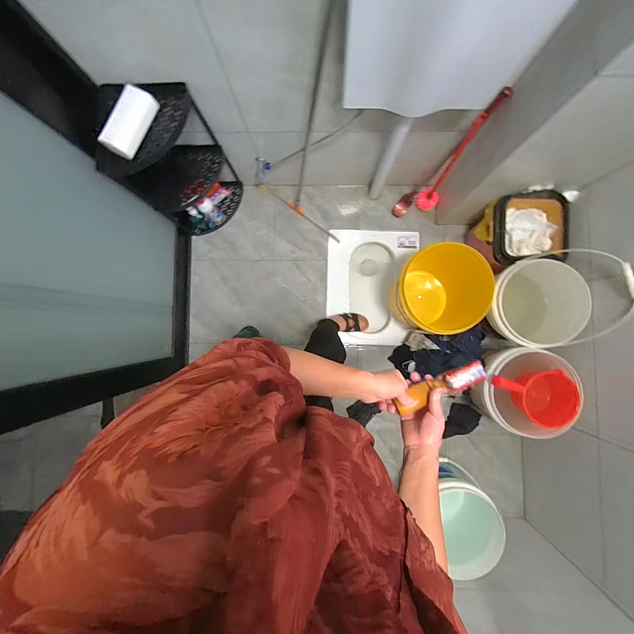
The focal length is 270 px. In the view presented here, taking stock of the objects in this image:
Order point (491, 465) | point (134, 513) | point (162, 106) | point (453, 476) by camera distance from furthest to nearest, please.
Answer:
1. point (491, 465)
2. point (453, 476)
3. point (162, 106)
4. point (134, 513)

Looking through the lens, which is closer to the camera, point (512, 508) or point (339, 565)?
point (339, 565)

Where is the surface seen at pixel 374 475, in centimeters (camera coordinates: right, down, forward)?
(5.1, 13.8, 23.6)

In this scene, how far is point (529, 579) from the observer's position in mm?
991

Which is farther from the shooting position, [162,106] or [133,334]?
[133,334]

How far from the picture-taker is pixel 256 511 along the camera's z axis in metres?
0.10

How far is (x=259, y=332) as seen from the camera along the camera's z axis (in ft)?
4.18

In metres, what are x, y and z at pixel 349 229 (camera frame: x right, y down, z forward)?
(0.153, -0.415, 1.281)

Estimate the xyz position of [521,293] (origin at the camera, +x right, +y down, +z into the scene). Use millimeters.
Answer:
(863, -99, 1139)

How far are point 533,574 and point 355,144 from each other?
1.77 m

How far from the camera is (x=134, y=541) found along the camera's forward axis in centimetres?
9.3

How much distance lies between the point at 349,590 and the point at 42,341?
3.181ft

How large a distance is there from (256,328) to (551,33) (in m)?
1.24

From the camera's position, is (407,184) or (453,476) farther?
(407,184)

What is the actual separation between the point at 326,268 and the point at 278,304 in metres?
0.28

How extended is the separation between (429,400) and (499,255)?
0.76 meters

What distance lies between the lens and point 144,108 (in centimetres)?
73.5

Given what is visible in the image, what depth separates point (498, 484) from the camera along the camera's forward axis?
1.18 meters

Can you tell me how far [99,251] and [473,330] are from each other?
131.6 centimetres

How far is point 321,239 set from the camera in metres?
1.27

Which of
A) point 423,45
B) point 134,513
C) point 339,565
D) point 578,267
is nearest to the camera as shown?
point 134,513

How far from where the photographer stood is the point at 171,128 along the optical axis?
78.1 cm

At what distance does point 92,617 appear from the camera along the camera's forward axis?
8.2 cm
